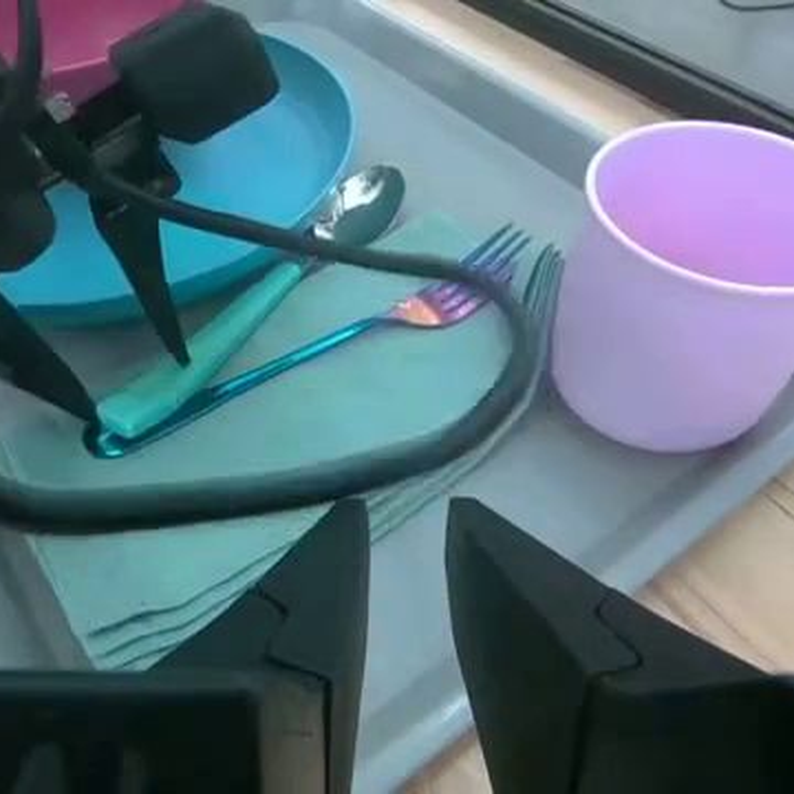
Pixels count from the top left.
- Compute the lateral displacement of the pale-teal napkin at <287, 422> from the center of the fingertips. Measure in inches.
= left: 1.2
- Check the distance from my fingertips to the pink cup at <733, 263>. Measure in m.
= 0.210
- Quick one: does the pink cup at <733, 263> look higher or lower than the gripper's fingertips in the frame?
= higher
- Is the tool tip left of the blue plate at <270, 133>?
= nope
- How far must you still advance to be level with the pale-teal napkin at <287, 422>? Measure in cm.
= 16.6
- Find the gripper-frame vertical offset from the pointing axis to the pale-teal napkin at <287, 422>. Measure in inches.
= down: 2.0
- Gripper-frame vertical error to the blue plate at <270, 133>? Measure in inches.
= up: 2.2
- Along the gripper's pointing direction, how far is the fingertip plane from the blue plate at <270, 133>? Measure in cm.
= 32.4
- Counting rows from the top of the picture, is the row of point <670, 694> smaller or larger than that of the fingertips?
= larger
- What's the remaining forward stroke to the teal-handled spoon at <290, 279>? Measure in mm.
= 226
